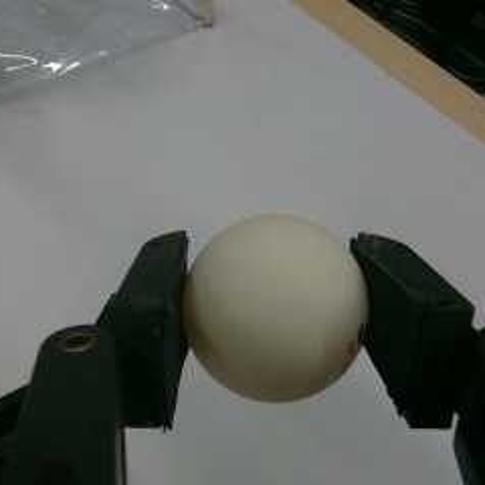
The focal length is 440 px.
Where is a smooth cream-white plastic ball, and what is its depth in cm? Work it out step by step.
Pixel: (275, 289)
Edges: (274, 215), (274, 401)
Span in the image = 401 - 215 = 186 px
True span ≈ 3.7 cm
Distance from the camera = focal length · true span / span in the image = 440 · 3.7 / 186 = 8.8 cm
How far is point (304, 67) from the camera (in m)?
0.36
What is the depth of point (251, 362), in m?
0.08
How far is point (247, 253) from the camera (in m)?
0.09
